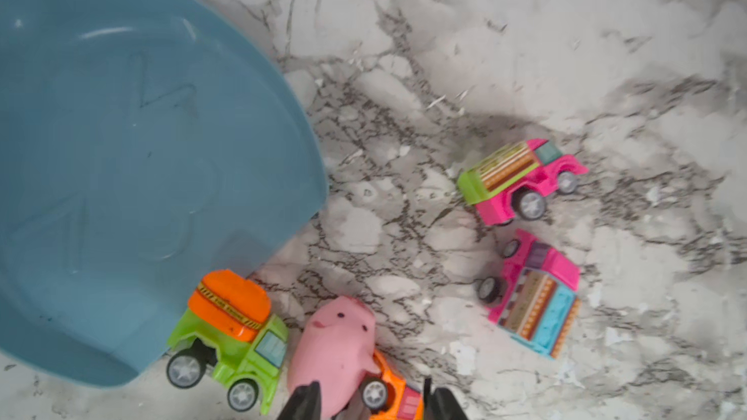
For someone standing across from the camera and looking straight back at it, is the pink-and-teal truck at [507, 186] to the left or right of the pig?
Left.
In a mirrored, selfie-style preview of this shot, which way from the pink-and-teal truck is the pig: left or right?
Right.
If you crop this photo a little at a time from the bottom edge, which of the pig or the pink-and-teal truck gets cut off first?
The pig.
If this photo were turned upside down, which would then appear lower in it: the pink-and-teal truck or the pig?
The pink-and-teal truck.
